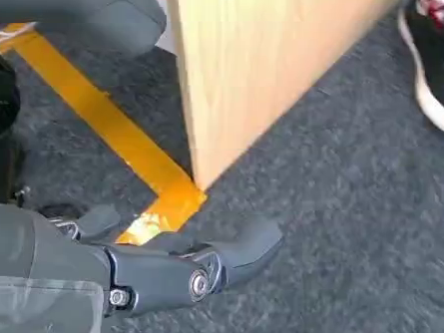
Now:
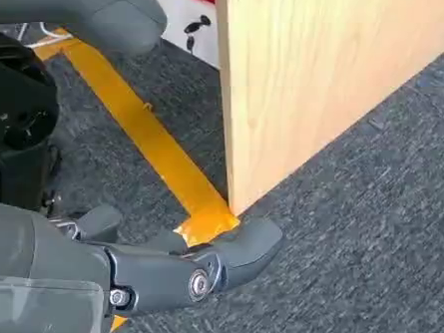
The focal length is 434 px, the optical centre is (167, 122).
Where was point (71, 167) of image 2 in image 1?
[35, 162]
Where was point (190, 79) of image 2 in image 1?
[145, 65]
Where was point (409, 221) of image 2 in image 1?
[362, 177]
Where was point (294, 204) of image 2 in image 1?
[256, 174]
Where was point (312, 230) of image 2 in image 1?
[276, 196]
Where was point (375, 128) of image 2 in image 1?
[324, 94]
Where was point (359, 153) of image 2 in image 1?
[312, 119]
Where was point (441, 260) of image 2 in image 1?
[393, 209]
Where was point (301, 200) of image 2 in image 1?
[263, 169]
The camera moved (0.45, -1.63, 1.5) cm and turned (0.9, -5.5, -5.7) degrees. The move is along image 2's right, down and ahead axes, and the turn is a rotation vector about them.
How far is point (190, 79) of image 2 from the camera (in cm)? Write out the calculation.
Same point in image 1: (145, 65)
Lens distortion: small
Corrected for the turn = (145, 65) rotated by (-0.9, 5.5, 5.7) degrees = (192, 72)
Shift in y = 72 - 79 = -7 px, too small to triangulate
Estimated depth ≈ 87.3 cm
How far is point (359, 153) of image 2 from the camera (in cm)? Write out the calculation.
Same point in image 1: (312, 119)
Lens distortion: small
Corrected for the turn = (312, 119) rotated by (-0.9, 5.5, 5.7) degrees = (359, 143)
Shift in y = 143 - 153 = -10 px
Pixels from centre = 143 - 122 = 21 px
Depth = (focal length × move down - pixels from centre × move ahead) / shift = (434 × (-1.63) - 21 × 1.5) / (-10) = (-707.42 - 31.5) / (-10) = -738.92 / (-10) = 73.9 cm
